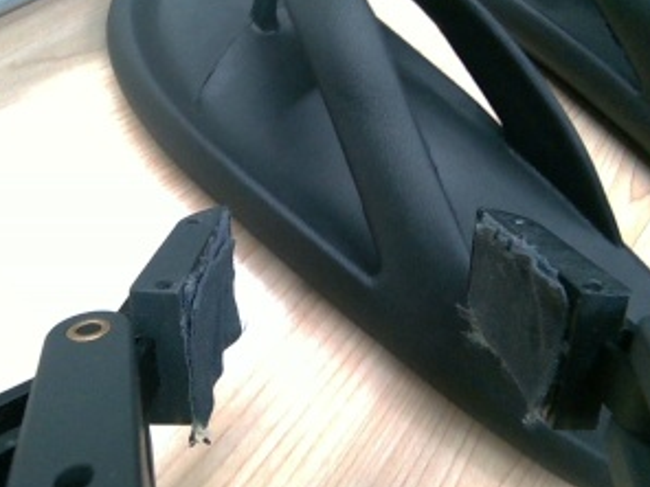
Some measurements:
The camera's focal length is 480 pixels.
**Question:** Of the two, point (629, 143) and point (543, 141), which one is farther back?
**Answer:** point (629, 143)

**Question:** Of the two, point (499, 400) and point (580, 143), which one is farther back?
**Answer:** point (580, 143)

**Question:** Of the two, point (253, 428) and point (181, 88), which one is farther back?
**Answer:** point (181, 88)

